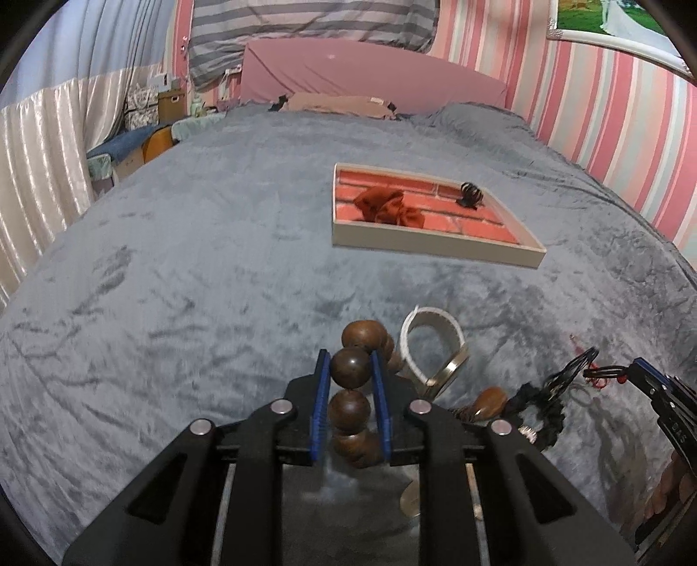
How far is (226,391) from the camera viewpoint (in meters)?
0.173

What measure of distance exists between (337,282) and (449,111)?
1.714 meters

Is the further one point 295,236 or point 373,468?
point 295,236

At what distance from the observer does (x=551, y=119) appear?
1.120m

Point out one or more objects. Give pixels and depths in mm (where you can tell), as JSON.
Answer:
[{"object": "cream tray", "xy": [436, 245], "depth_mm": 321}, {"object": "brown wooden bead bracelet", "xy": [350, 409]}]

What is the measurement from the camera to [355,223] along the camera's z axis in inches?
11.92

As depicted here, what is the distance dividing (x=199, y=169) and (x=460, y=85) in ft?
6.335

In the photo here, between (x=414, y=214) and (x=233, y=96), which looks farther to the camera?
(x=233, y=96)

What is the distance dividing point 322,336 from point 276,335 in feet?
0.126

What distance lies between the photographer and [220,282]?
25.3 cm

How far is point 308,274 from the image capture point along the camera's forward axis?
0.279m

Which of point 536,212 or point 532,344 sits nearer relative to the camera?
point 532,344

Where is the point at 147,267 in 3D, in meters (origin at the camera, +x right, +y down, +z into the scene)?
(-0.239, -0.021, 0.250)

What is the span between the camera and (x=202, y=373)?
17.9 centimetres

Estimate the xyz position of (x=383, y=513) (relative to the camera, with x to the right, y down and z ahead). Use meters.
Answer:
(0.021, 0.143, 0.123)

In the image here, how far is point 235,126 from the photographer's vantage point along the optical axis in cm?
84.4

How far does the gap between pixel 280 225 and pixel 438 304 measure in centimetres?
22.3

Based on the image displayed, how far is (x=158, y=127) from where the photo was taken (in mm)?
1249
